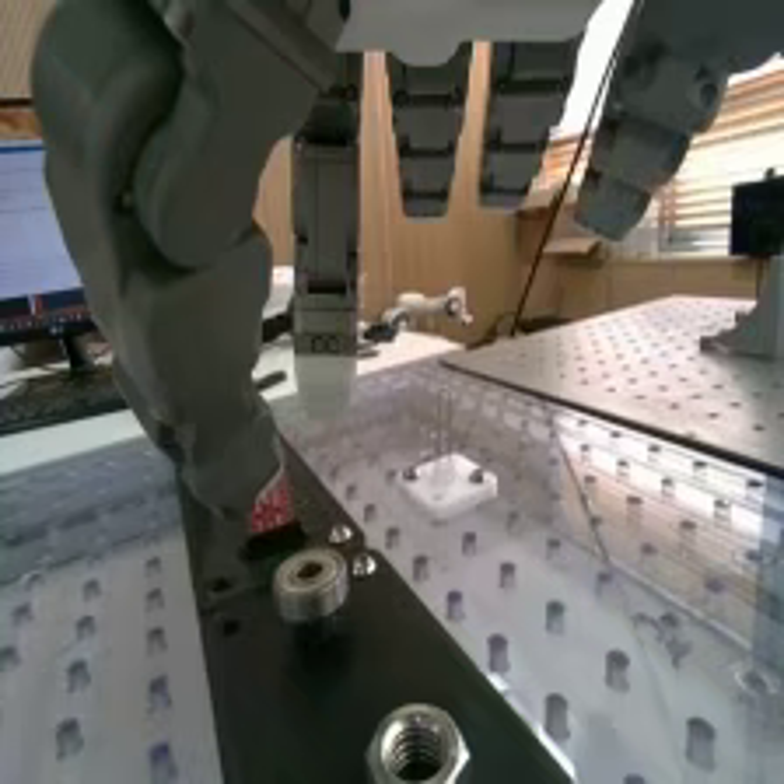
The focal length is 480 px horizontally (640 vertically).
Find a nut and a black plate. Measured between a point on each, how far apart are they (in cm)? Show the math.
Nut: at (386, 754), depth ~ 9.4 cm
Black plate: at (281, 701), depth ~ 13.1 cm
Offset across the image ~ 3.1 cm
Depth offset = 13.1 - 9.4 = 3.7 cm
Distance = sqrt(offset across the image**2 + depth offset**2) = sqrt(3.1**2 + 3.7**2) = 4.8 cm
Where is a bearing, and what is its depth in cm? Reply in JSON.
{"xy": [313, 603], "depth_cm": 14.3}
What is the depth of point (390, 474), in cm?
26.8
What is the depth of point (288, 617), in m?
0.144
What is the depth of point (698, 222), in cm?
255.1
